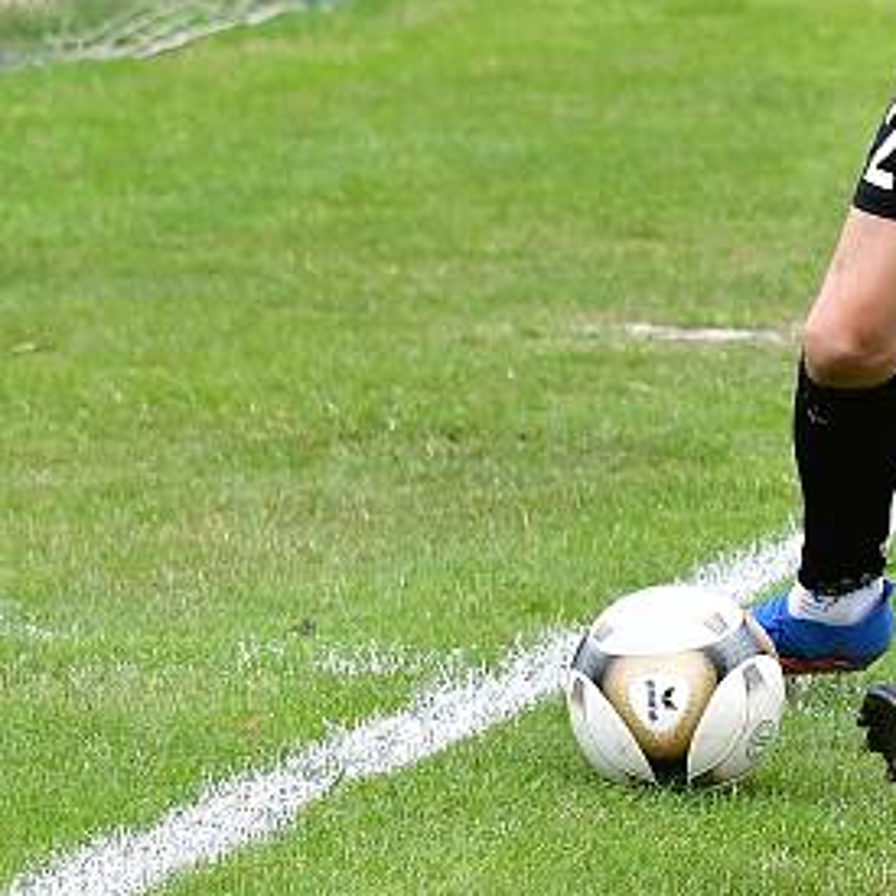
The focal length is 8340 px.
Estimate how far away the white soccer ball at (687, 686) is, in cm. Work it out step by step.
Edges: (563, 686), (785, 686)
True span: about 27.2 cm
Apparent span = 785 - 563 = 222 px
Distance from the camera = focal length * true span / apparent span = 8340 * 27.2 / 222 = 1021.8 cm
